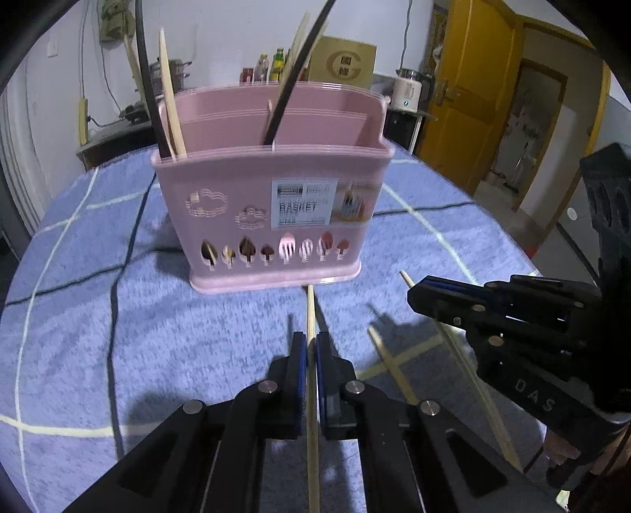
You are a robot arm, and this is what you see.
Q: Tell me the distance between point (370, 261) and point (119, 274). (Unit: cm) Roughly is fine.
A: 24
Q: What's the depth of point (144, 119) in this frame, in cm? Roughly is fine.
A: 70
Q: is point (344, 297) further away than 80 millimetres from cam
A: yep
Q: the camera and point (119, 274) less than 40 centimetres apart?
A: yep
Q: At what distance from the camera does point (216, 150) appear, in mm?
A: 140
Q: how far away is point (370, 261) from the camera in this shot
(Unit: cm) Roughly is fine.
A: 22
